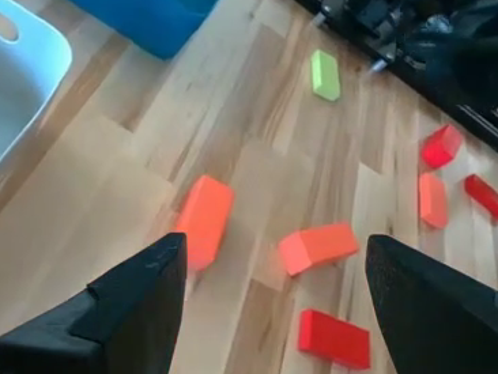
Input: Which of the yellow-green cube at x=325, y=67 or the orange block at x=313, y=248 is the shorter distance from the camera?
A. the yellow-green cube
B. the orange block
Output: B
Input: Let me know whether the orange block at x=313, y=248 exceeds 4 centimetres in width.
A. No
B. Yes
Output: A
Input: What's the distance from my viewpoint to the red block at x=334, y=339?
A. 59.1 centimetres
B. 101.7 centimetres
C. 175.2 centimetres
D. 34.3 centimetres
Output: D
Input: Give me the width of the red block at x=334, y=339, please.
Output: 3.1 centimetres.
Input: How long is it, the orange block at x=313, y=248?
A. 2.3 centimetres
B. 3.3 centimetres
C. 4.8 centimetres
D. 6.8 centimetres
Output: D
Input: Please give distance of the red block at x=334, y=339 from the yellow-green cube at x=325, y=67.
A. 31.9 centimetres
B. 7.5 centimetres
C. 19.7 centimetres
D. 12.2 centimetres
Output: A
